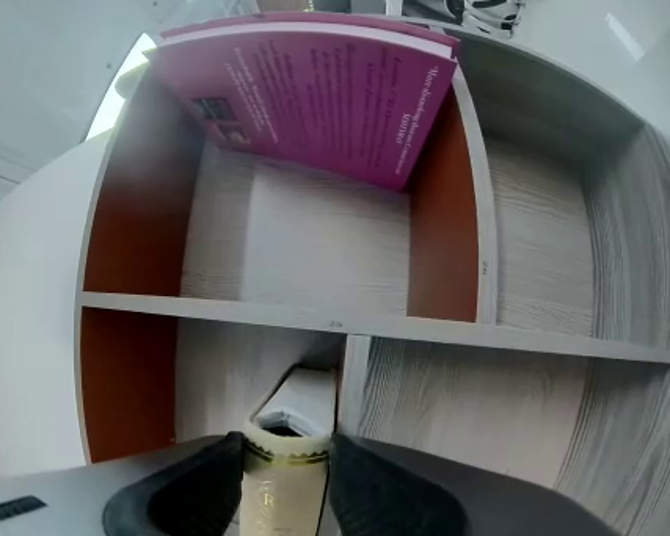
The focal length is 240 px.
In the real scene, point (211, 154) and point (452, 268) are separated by 12.3 inches, point to point.
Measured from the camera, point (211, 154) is 11.3 inches away.
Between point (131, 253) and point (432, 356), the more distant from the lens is point (432, 356).
